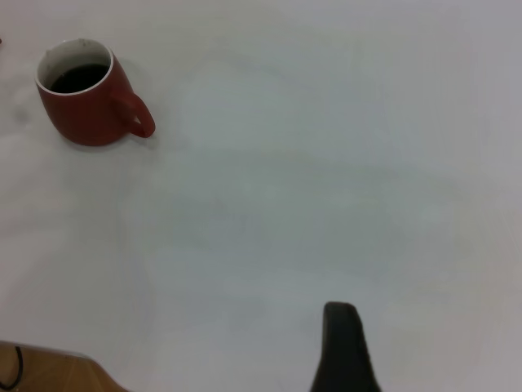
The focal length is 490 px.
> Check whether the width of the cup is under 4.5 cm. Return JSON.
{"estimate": false}
